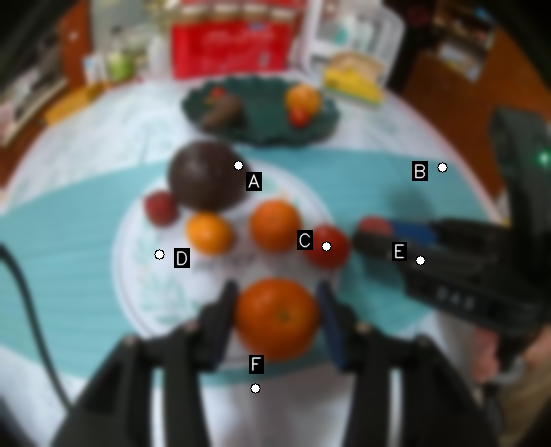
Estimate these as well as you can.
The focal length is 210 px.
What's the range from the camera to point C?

0.153 metres.

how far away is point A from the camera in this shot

0.163 metres.

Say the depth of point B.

0.311 metres.

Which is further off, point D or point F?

Point D.

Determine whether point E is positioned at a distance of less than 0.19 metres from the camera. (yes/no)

Yes.

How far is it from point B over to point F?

0.467 metres.

